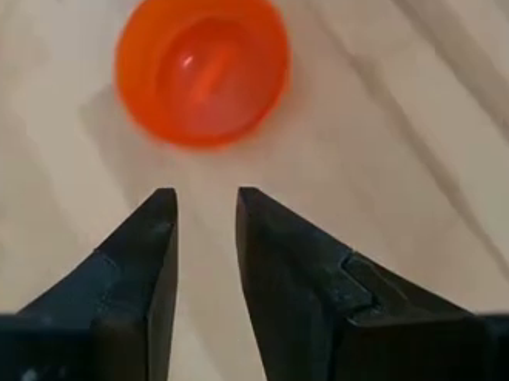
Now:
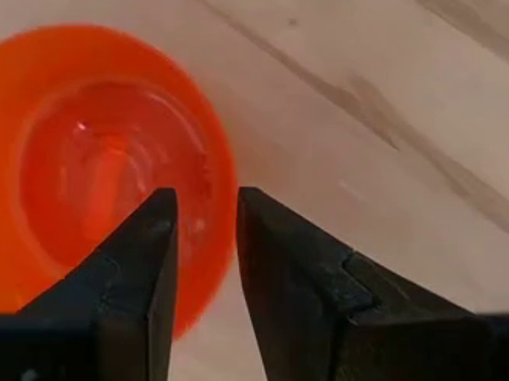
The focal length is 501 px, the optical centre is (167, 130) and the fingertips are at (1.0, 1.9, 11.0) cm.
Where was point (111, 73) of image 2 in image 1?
[233, 10]
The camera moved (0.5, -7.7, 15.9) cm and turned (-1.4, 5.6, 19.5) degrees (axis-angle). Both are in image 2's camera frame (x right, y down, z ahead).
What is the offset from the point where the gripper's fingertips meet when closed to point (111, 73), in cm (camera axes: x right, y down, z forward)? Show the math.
Match in image 1: (233, 10)
Lens distortion: small
Without the rotation = (233, 10) rotated by (1.4, -5.6, -19.5) degrees = (139, -9)
Parallax in y = -9 - 73 = -82 px
Pixels from centre = -9 - 130 = -139 px
Depth = (focal length * move down - pixels from centre * move ahead) / parallax = (501 * (-7.7) - (-139) * 15.9) / (-82) = (-3857.7 - (-2210.1)) / (-82) = -1647.6 / (-82) = 20.1 cm
Right of the camera = (x - centre x) * depth / focal length = (111 - 167) * 20.1 / 501 = -2.2 cm
Down from the camera = (y - centre y) * depth / focal length = (73 - 130) * 20.1 / 501 = -2.3 cm
Offset = (right, down, depth) - fingertips = (-2.2, -2.3, 20.1) - (1.0, 1.9, 11.0) = (-3.2, -4.2, 9.1) cm
Between the fingers? no
